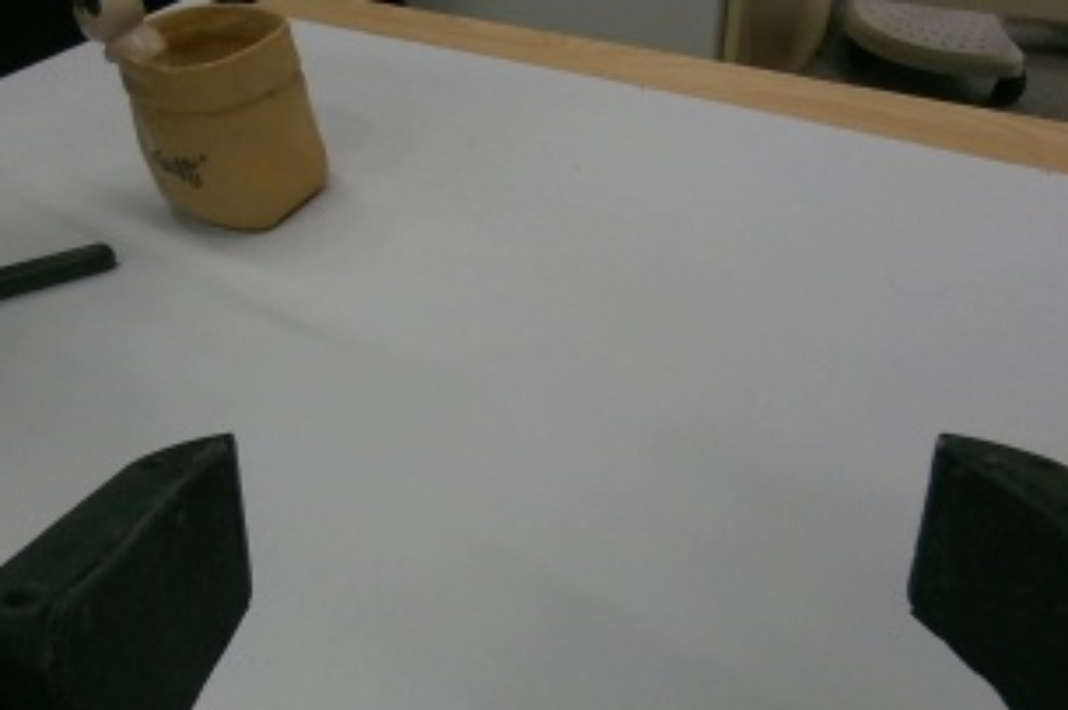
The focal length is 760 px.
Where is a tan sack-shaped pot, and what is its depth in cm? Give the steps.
Position in the image: (218, 99)
Opposite edges: (142, 140), (307, 93)
Apparent size = √((307 - 142)² + (140 - 93)²) = 172 px
True size ≈ 7.5 cm
Distance from the camera = focal length × true size / apparent size = 760 × 7.5 / 172 = 33.1 cm
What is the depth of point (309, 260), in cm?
33.3
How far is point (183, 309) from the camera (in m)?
0.32
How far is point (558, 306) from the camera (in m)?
0.30
